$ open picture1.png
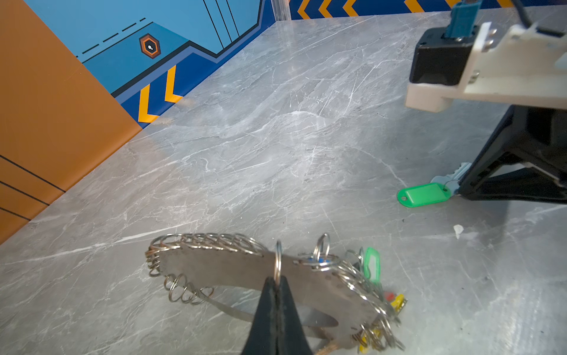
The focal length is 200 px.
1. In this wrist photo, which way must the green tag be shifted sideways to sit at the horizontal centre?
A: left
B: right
A: left
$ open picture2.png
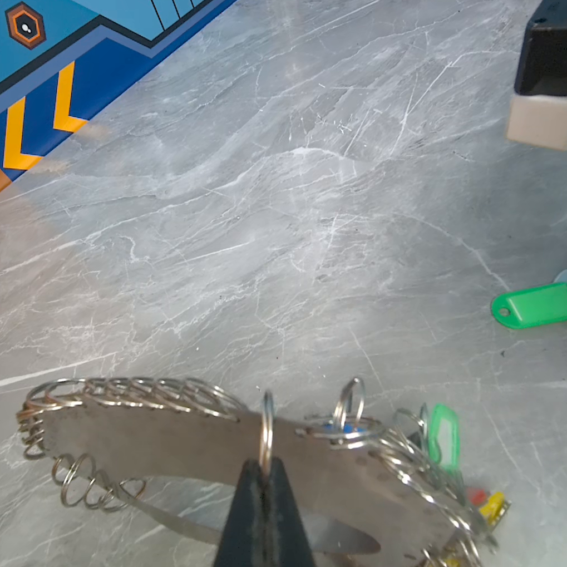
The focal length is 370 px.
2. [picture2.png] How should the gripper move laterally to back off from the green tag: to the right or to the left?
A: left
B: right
A: left
